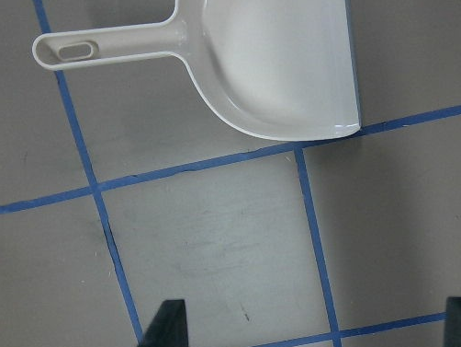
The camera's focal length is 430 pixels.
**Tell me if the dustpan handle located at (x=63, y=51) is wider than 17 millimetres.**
Yes

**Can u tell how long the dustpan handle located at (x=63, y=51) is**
130 millimetres

